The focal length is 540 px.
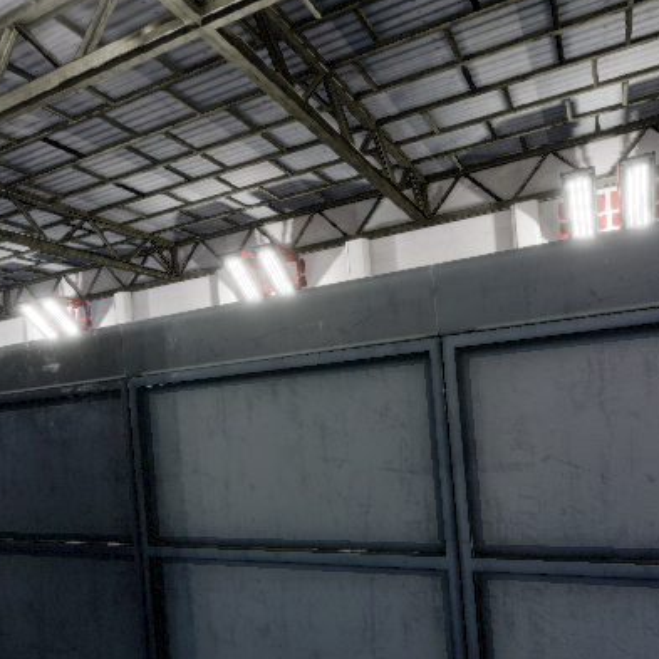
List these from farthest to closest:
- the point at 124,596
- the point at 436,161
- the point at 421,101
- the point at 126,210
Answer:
the point at 126,210 > the point at 436,161 > the point at 421,101 > the point at 124,596

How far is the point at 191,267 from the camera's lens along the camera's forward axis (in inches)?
638

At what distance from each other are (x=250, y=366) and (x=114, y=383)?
40.4 inches

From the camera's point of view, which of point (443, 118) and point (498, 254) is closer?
point (498, 254)

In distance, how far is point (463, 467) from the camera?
2363mm

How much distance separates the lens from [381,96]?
9775 mm

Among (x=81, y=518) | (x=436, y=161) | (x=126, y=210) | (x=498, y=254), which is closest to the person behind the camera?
(x=498, y=254)

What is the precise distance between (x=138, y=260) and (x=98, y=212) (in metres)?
3.39

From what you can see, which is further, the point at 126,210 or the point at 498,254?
the point at 126,210

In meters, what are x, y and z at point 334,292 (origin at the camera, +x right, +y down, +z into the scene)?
(0.04, -0.17, 2.77)

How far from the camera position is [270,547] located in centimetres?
287

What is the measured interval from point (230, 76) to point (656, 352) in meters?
8.50

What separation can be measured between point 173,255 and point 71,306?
4.35 meters

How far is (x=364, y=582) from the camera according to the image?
2.59 m

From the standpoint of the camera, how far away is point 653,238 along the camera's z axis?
211 centimetres

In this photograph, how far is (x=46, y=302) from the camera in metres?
17.3

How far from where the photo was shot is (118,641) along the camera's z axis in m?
3.34

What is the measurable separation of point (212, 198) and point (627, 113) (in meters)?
9.04

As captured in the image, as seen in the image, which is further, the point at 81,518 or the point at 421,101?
the point at 421,101

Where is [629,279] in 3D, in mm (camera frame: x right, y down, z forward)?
(1223, -197, 2129)

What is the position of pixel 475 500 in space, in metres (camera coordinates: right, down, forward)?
(0.69, 0.80, 2.37)

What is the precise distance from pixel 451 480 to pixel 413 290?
2.99ft

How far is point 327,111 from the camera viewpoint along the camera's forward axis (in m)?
10.0
